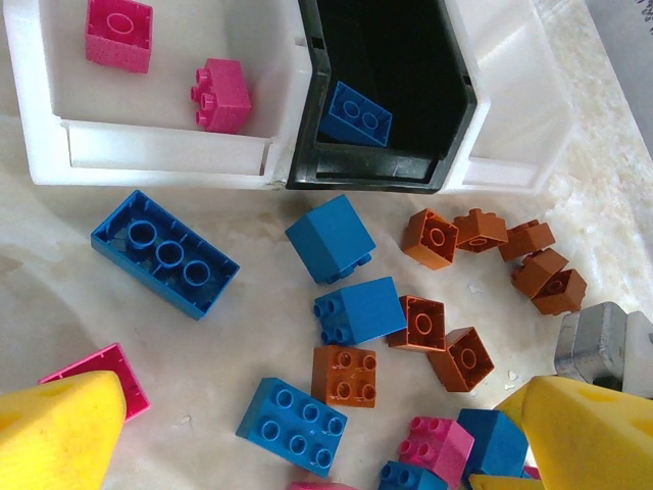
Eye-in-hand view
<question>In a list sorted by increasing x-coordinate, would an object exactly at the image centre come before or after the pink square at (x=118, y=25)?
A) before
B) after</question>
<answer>B</answer>
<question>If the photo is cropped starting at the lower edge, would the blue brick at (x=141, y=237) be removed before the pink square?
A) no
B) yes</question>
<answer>B</answer>
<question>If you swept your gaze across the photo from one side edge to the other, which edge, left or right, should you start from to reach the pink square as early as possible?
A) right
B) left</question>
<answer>B</answer>
